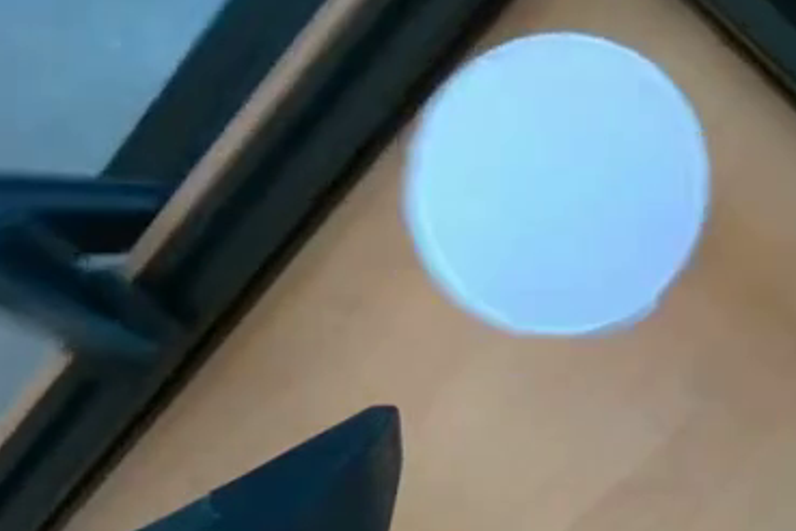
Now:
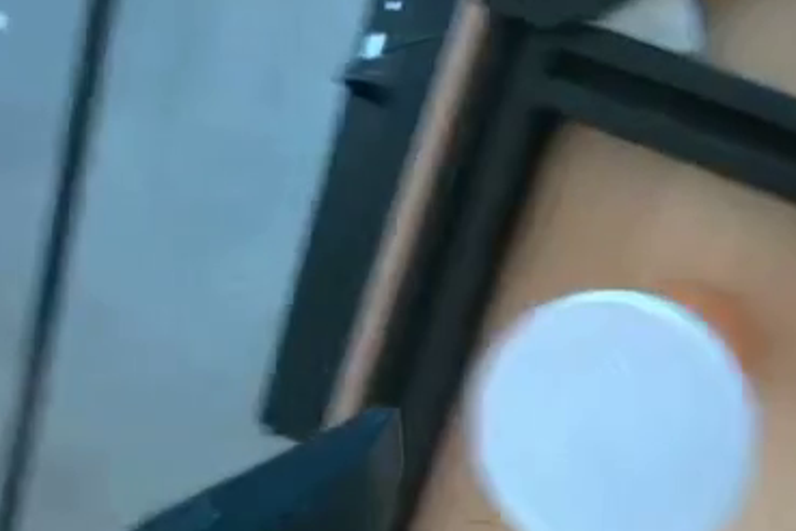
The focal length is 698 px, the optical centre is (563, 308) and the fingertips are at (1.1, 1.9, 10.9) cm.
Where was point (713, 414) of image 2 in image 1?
[674, 173]
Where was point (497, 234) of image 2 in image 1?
[468, 21]
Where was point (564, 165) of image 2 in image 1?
out of view
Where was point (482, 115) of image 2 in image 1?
out of view
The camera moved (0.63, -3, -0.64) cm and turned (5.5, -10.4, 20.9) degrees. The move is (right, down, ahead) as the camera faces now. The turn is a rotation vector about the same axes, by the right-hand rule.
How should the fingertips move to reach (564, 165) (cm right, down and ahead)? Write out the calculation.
Same point in image 1: out of view, so can't triangulate
Depth by eye ≈ 17.7 cm
Right of the camera = (x - centre x) * depth / focal length = (564 - 563) * 17.7 / 698 = 0.0 cm
Down from the camera = (y - centre y) * depth / focal length = (165 - 308) * 17.7 / 698 = -3.6 cm
From the fingertips = (right, down, depth) - fingertips = (0.0, -3.6, 17.7) - (1.1, 1.9, 10.9) = (-1.1, -5.5, 6.8) cm
Between the fingers? no
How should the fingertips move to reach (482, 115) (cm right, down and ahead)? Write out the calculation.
Same point in image 1: out of view, so can't triangulate
Depth by eye ≈ 16.2 cm
Right of the camera = (x - centre x) * depth / focal length = (482 - 563) * 16.2 / 698 = -1.9 cm
Down from the camera = (y - centre y) * depth / focal length = (115 - 308) * 16.2 / 698 = -4.5 cm
From the fingertips = (right, down, depth) - fingertips = (-1.9, -4.5, 16.2) - (1.1, 1.9, 10.9) = (-3.0, -6.4, 5.3) cm
Between the fingers? no
